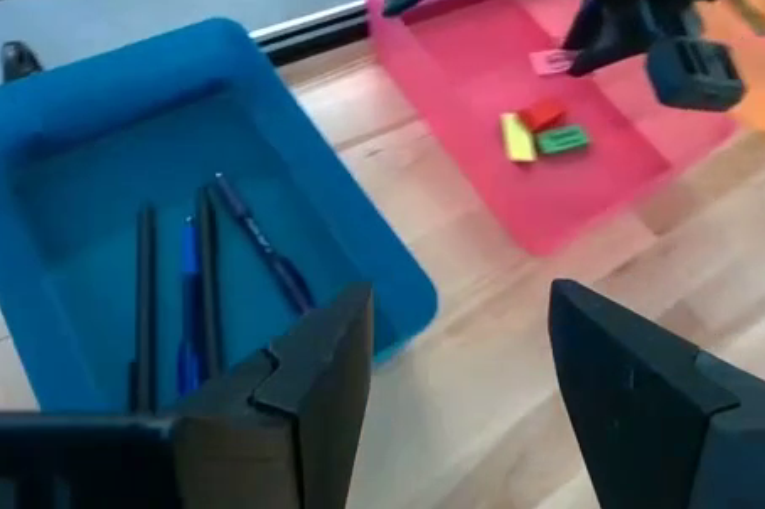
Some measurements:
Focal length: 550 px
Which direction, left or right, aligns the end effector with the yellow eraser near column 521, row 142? right
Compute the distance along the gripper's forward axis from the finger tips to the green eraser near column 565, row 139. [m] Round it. 0.34
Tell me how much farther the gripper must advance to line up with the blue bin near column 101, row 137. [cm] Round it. 28
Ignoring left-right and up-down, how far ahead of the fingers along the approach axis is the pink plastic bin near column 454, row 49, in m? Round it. 0.41
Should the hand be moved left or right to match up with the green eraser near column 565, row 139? right
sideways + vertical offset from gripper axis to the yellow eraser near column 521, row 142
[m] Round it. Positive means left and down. [-0.07, 0.04]
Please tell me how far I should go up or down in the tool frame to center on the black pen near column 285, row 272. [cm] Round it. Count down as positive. 10
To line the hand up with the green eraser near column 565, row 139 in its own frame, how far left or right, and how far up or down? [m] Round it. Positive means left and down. [-0.11, 0.04]
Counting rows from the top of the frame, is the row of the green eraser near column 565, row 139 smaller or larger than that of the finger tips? smaller
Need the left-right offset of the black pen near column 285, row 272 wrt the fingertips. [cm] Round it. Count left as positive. 10
